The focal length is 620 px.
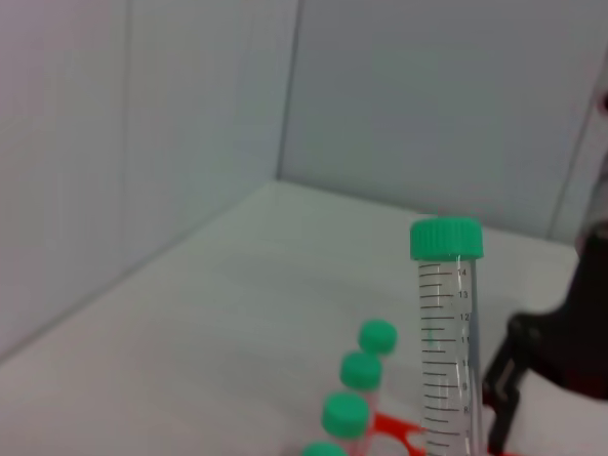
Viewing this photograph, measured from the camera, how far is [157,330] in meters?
0.51

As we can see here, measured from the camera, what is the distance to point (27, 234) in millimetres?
438

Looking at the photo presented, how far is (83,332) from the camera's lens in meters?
0.49

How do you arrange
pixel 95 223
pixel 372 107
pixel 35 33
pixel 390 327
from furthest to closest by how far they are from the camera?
pixel 372 107 → pixel 95 223 → pixel 35 33 → pixel 390 327

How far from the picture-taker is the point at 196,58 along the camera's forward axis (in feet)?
1.94

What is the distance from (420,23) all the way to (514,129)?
17.5 cm

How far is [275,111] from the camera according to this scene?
2.688ft

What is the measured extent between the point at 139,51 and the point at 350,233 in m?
0.34

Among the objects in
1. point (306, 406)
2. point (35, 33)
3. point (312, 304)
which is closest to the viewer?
point (35, 33)

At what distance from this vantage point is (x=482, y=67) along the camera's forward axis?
76.8cm

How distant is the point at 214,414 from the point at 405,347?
18.6 centimetres

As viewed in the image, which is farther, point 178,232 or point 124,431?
point 178,232

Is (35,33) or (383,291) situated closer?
(35,33)

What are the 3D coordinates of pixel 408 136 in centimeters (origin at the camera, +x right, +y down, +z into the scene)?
(13.7, -12.0, 82.0)

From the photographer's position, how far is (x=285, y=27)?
2.549 feet

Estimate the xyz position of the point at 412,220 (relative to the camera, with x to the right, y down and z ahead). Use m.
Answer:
(0.141, -0.009, 0.813)

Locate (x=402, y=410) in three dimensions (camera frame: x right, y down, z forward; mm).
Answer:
(72, 135, 461)

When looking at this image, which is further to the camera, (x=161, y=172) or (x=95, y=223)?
(x=161, y=172)

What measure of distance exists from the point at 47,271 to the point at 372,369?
0.28m

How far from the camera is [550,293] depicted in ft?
2.23

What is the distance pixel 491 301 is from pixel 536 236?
0.727 ft

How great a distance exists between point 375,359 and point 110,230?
30.5 centimetres

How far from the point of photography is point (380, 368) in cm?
30.9
